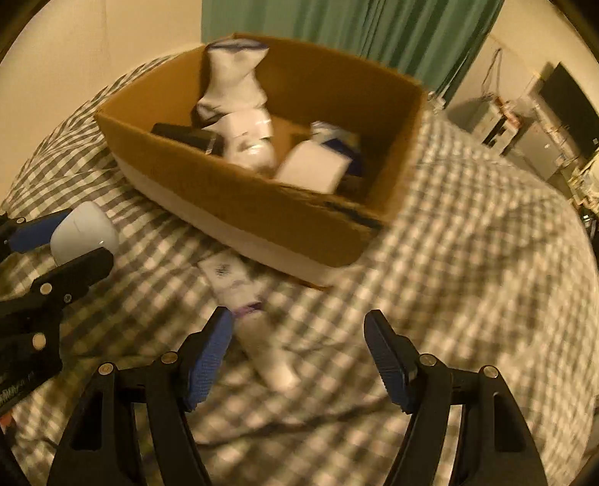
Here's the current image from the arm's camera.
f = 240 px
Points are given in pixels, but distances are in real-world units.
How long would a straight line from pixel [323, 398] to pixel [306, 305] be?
roughly 7.3 centimeters
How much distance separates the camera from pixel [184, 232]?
roughly 19.5 centimeters
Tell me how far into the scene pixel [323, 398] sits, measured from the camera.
roughly 14.2 centimeters
